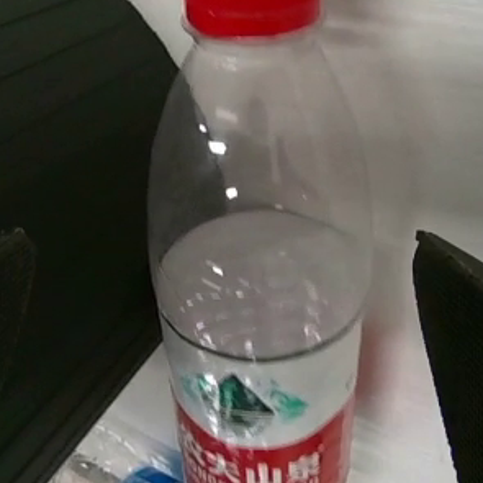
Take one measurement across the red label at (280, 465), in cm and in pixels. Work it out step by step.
True size ≈ 5.6 cm
Edge pixels: (185, 468), (349, 463)
Size in the image = √((349 - 185)² + (468 - 463)²) = 164 px
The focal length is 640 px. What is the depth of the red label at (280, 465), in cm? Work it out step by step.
Depth = focal length · true size / size in the image = 640 · 5.6 / 164 = 21.9 cm
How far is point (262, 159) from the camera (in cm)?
16.4
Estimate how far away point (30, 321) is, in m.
0.161
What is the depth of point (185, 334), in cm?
17.6
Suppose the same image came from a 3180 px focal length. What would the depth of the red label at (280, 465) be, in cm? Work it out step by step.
Depth = focal length · true size / size in the image = 3180 · 5.6 / 164 = 108.6 cm
